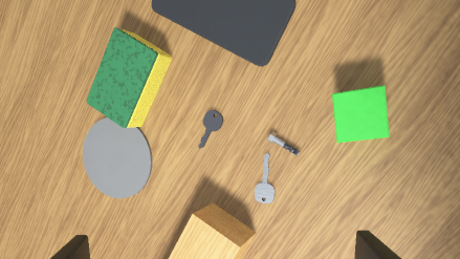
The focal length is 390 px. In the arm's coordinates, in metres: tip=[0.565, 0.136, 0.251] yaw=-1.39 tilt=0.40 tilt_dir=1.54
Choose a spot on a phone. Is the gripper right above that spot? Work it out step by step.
Phone: at (222, 4)
Spot straight below the gripper: (326, 163)
Error right in the image ≈ -0.100 m
Error up in the image ≈ 0.152 m
Image right, in the arm's axes = (cos(yaw), sin(yaw)) = (cos(-1.39), sin(-1.39)) = (0.180, -0.984)
Image up, in the arm's axes = (-sin(yaw), cos(yaw)) = (0.984, 0.180)
Move = error right × image right + error up × image up = -0.100 × (0.180, -0.984) + 0.152 × (0.984, 0.180) = (0.132, 0.126) m
Goal = tip + move = (0.565, 0.136) + (0.132, 0.126) = (0.697, 0.262) m
Distance to move = √(0.132² + 0.126²) = 0.182 m
Lined up (within 0.02 m)? 0.182 ≥ 0.02, so no
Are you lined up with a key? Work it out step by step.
Key: at (264, 186)
Spot straight below the gripper: (326, 163)
Error right in the image ≈ -0.060 m
Error up in the image ≈ -0.025 m
Image right, in the arm's axes = (cos(yaw), sin(yaw)) = (cos(-1.39), sin(-1.39)) = (0.180, -0.984)
Image up, in the arm's axes = (-sin(yaw), cos(yaw)) = (0.984, 0.180)
Move = error right × image right + error up × image up = -0.060 × (0.180, -0.984) + (-0.025) × (0.984, 0.180) = (-0.035, 0.055) m
Goal = tip + move = (0.565, 0.136) + (-0.035, 0.055) = (0.530, 0.191) m
Distance to move = √((-0.035)² + 0.055²) = 0.065 m
Lined up (within 0.02 m)? 0.065 ≥ 0.02, so no
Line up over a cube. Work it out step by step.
Cube: at (360, 114)
Spot straight below the gripper: (326, 163)
Error right in the image ≈ 0.032 m
Error up in the image ≈ 0.046 m
Image right, in the arm's axes = (cos(yaw), sin(yaw)) = (cos(-1.39), sin(-1.39)) = (0.180, -0.984)
Image up, in the arm's axes = (-sin(yaw), cos(yaw)) = (0.984, 0.180)
Move = error right × image right + error up × image up = 0.032 × (0.180, -0.984) + 0.046 × (0.984, 0.180) = (0.051, -0.023) m
Goal = tip + move = (0.565, 0.136) + (0.051, -0.023) = (0.616, 0.113) m
Distance to move = √(0.051² + (-0.023)²) = 0.056 m
Lined up already (within 0.02 m)? 0.056 ≥ 0.02, so no
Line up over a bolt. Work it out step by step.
Bolt: at (282, 143)
Spot straight below the gripper: (326, 163)
Error right in the image ≈ -0.041 m
Error up in the image ≈ 0.020 m
Image right, in the arm's axes = (cos(yaw), sin(yaw)) = (cos(-1.39), sin(-1.39)) = (0.180, -0.984)
Image up, in the arm's axes = (-sin(yaw), cos(yaw)) = (0.984, 0.180)
Move = error right × image right + error up × image up = -0.041 × (0.180, -0.984) + 0.020 × (0.984, 0.180) = (0.012, 0.044) m
Goal = tip + move = (0.565, 0.136) + (0.012, 0.044) = (0.577, 0.180) m
Distance to move = √(0.012² + 0.044²) = 0.046 m
Lined up already (within 0.02 m)? 0.046 ≥ 0.02, so no
